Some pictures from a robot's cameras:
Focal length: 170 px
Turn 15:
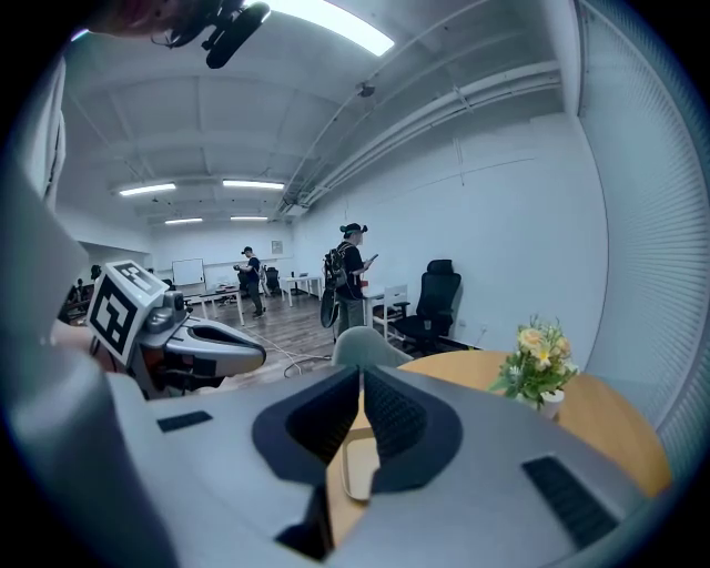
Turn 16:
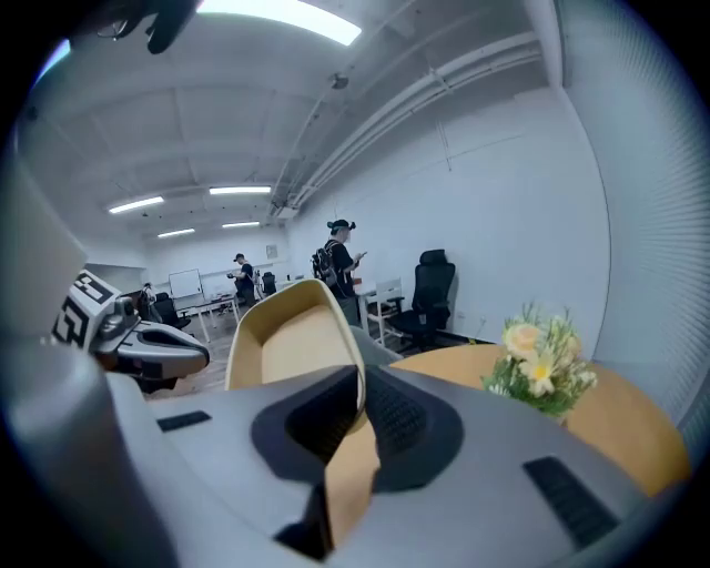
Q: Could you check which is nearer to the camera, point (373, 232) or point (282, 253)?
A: point (373, 232)
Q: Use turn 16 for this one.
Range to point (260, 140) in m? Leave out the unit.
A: 2.26
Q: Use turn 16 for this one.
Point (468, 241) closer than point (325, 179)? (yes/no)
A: Yes
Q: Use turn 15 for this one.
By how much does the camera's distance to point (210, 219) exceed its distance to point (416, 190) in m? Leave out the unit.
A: 1.98
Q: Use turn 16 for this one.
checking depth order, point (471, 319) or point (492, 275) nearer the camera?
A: point (492, 275)
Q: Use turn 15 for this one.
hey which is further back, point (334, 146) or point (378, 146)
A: point (334, 146)
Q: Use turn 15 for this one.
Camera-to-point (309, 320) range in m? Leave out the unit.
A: 3.30
